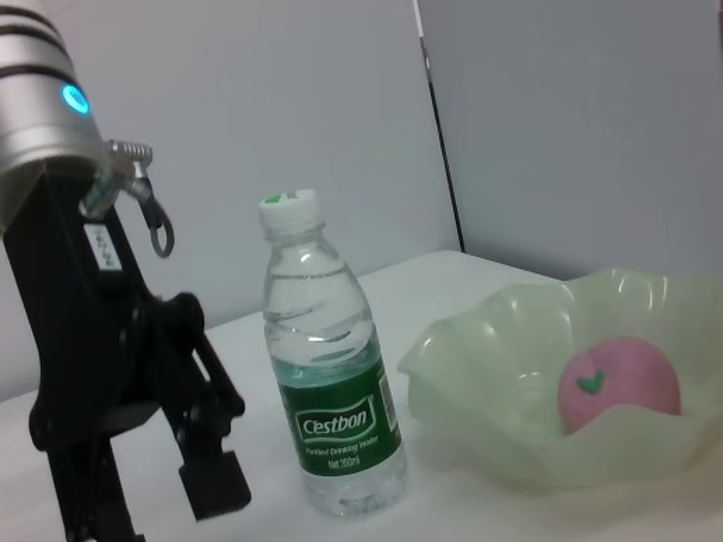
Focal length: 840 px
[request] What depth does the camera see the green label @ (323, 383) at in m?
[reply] 0.440 m
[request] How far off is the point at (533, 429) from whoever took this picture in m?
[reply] 0.507 m
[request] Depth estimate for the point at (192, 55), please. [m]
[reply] 0.801 m
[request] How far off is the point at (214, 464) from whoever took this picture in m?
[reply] 0.324 m
